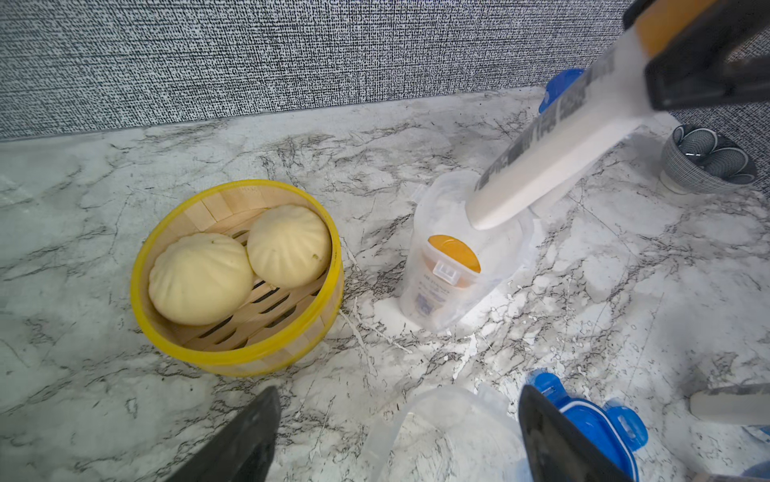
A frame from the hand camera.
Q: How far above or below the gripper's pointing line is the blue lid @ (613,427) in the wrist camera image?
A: Down 15.8 cm
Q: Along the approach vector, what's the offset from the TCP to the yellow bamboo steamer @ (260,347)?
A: 7.9 cm
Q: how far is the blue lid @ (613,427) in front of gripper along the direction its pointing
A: 8.4 cm
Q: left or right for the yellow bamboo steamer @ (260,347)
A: Left
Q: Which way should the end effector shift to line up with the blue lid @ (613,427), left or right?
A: Right
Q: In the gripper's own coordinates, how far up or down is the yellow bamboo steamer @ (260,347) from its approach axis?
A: Down 6.0 cm
